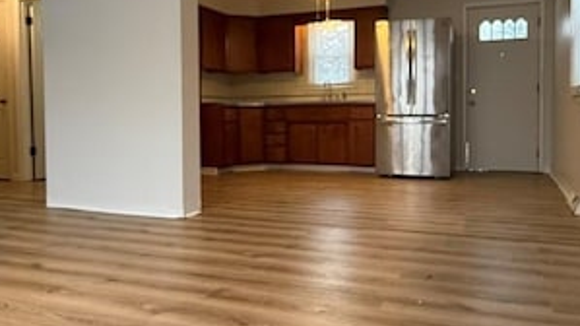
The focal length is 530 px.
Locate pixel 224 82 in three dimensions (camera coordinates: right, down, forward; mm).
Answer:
(-964, -1203, 7844)

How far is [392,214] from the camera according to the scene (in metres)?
3.80

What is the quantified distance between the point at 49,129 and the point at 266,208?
5.92 ft

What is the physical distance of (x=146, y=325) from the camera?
1.87m

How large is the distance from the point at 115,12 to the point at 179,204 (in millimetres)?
1471

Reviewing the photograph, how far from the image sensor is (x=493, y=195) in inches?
181

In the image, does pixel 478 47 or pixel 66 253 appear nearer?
pixel 66 253

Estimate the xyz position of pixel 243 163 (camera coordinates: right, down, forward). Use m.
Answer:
(-0.61, 0.00, 7.13)

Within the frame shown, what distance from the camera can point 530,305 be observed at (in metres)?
1.98

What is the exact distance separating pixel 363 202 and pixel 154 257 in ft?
6.79

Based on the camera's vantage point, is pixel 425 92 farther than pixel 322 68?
No

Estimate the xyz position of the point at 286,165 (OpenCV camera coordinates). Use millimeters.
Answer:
(-46, 23, 7263)

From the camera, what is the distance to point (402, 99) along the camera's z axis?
6024 millimetres

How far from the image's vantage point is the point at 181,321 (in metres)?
1.90

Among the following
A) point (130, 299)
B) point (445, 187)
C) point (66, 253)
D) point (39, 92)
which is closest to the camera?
point (130, 299)

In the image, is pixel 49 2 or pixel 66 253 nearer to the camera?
pixel 66 253

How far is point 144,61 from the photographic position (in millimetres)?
3791

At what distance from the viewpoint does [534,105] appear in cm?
631

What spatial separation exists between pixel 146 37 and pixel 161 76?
0.31 metres

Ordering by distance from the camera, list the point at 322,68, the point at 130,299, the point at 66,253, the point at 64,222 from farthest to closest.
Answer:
the point at 322,68 > the point at 64,222 > the point at 66,253 > the point at 130,299

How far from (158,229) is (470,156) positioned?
457 cm

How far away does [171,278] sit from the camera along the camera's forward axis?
2.40 meters

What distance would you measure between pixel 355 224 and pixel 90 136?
2.10 m
